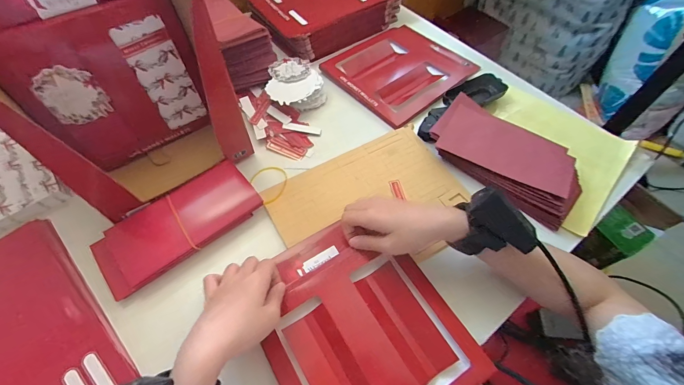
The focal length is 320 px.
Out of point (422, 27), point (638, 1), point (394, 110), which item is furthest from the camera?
point (638, 1)

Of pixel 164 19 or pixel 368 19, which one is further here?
pixel 368 19

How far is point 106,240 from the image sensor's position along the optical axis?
375 mm

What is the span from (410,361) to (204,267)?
10.33 inches

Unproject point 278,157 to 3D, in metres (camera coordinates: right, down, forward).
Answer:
(-0.096, -0.052, 0.484)

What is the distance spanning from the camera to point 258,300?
0.306 meters

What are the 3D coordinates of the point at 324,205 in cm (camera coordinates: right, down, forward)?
(-2.4, 1.8, 43.8)

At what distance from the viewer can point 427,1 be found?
1.130 meters

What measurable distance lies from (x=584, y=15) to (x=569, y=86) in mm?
346

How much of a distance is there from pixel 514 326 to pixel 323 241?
444 millimetres

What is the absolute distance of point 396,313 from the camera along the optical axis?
0.362 metres

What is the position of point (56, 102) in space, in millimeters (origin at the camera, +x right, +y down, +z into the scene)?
(-331, -104, 372)

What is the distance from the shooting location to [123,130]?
0.435 meters

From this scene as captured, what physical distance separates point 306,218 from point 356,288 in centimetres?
11.7

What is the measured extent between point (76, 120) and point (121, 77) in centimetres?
7.6

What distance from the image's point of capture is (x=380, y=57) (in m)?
0.645

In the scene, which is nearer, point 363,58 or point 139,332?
point 139,332

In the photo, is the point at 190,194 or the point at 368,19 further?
the point at 368,19

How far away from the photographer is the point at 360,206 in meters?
0.386

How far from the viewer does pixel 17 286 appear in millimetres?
367

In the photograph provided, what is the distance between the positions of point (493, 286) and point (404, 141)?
240 mm

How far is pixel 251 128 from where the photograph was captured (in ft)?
1.633

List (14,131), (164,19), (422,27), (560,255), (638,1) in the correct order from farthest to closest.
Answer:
(638,1) → (422,27) → (164,19) → (560,255) → (14,131)
